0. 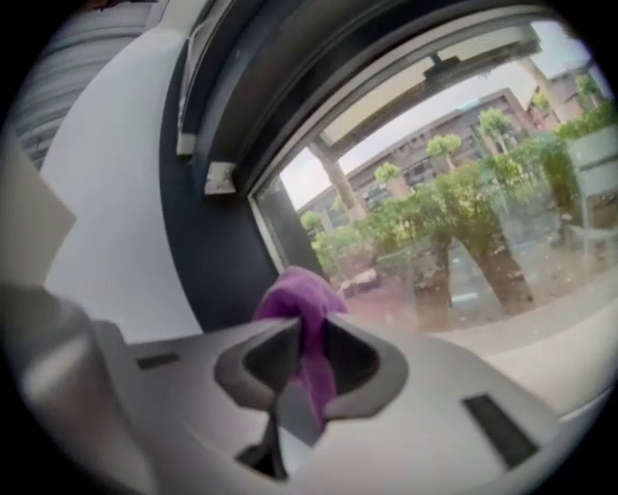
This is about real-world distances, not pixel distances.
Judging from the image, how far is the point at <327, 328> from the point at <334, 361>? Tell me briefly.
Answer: About 26 millimeters apart.
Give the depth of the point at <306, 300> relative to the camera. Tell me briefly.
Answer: 104 millimeters from the camera.
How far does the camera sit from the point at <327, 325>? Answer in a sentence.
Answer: It's 97 millimeters away.
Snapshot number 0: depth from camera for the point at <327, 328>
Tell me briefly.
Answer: 96 millimeters, roughly.
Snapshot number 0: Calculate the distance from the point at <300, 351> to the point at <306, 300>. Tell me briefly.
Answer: roughly 42 millimeters
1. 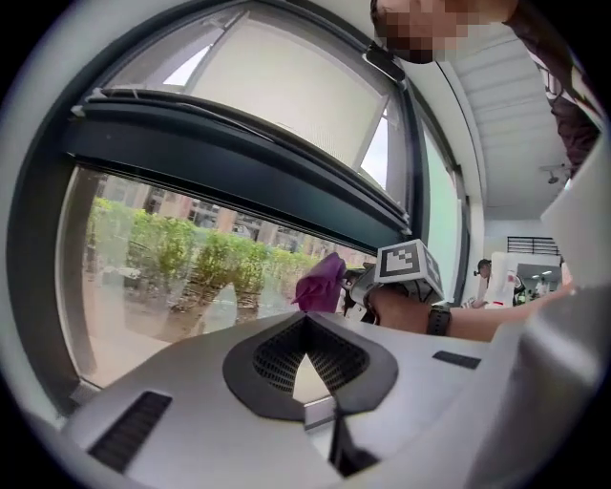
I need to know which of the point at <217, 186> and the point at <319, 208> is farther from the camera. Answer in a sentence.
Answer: The point at <319, 208> lies farther out.
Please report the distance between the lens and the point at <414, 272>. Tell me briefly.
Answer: Depth: 158 millimeters.
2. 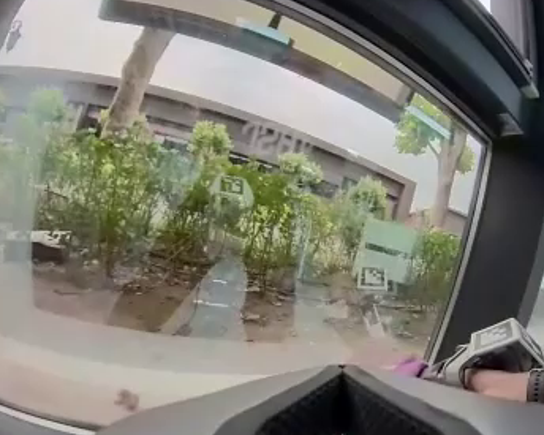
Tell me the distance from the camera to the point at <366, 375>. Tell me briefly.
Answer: 79 millimeters or so.
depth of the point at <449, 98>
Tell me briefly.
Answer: About 279 millimeters.
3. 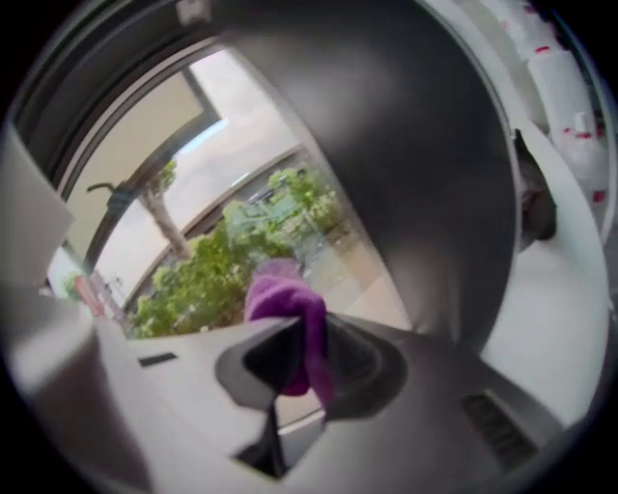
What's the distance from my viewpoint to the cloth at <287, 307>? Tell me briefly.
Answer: About 105 millimeters from the camera.
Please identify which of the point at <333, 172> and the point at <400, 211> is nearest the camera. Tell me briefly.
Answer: The point at <400, 211>, it seems.
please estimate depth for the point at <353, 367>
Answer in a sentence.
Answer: I'd say 69 millimeters.
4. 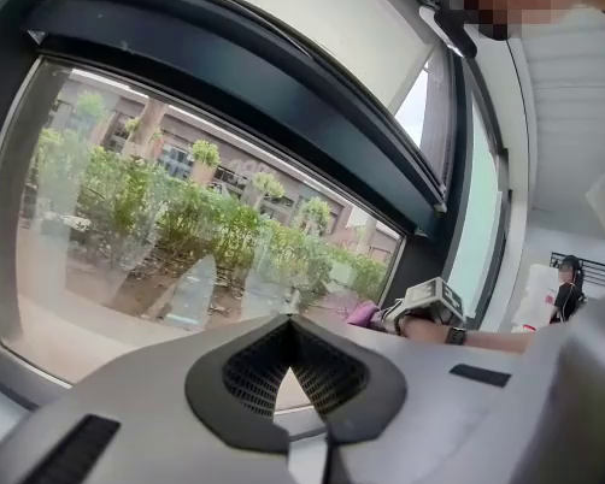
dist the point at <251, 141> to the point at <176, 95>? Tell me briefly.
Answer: roughly 118 millimeters
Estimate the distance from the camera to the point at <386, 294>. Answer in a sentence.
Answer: The depth is 455 millimeters.
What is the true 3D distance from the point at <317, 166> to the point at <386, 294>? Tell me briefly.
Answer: Around 374 millimeters.
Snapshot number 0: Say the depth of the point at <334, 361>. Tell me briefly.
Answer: About 89 millimeters from the camera.
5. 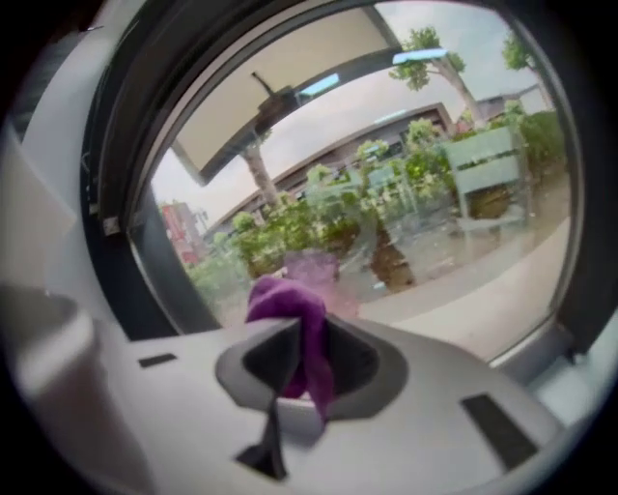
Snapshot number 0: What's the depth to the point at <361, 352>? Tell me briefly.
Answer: 67 millimeters, roughly.
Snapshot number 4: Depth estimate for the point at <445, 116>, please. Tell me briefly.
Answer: Estimated at 369 millimeters.
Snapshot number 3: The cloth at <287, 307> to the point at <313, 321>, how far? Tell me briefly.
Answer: About 23 millimeters apart.
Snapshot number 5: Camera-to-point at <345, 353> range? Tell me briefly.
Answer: Estimated at 80 millimeters.
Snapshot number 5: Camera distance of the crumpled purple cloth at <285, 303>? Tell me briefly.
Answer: Looks like 106 millimeters.
